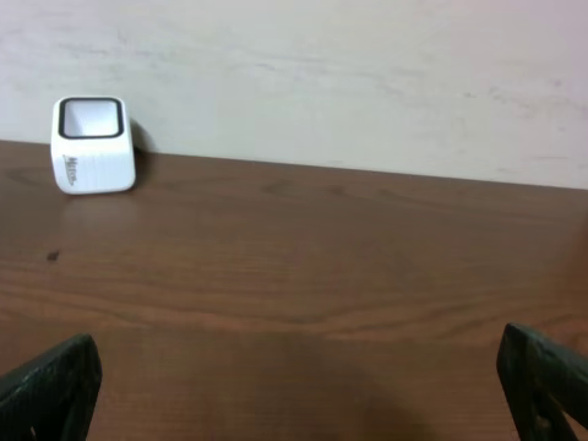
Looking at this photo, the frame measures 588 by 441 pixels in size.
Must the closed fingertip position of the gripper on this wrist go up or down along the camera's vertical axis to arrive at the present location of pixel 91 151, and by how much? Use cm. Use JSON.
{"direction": "up", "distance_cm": 11.2}

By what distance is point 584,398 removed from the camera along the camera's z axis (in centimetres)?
6.8

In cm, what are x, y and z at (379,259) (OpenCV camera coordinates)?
(8.9, 4.0, 41.6)

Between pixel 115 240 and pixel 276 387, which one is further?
pixel 115 240

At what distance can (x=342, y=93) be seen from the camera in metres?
0.551

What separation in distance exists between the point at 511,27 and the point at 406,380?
1.547ft

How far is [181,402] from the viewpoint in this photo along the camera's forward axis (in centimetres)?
25.6

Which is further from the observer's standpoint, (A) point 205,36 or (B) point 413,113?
(B) point 413,113

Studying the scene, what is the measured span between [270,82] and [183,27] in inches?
5.13

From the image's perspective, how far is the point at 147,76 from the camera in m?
0.537

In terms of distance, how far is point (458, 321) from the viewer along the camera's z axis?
0.347 meters

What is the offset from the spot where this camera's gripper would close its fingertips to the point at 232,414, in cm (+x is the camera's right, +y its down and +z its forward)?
(-3.8, 8.9, 15.7)

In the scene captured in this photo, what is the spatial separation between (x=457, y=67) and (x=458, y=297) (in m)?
0.328

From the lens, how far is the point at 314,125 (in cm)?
57.5

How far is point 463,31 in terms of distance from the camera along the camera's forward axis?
51.2 centimetres

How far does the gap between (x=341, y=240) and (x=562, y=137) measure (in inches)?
15.90

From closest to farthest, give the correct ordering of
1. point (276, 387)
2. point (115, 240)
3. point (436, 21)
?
point (276, 387) → point (115, 240) → point (436, 21)

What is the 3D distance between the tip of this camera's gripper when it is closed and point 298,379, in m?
0.201

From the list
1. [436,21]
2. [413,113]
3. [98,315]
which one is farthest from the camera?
[413,113]

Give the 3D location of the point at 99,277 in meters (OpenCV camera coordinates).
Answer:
(-0.172, 0.051, 0.350)

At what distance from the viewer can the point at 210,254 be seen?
396mm

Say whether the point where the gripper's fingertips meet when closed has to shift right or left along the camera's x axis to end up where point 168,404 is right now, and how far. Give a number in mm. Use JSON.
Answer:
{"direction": "left", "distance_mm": 79}

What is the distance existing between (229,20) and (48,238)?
1.105ft

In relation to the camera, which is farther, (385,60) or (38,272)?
(385,60)

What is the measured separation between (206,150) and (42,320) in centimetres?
34.9

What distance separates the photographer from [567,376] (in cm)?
7.2

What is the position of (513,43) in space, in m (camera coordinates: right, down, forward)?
(0.289, -0.233, 0.519)
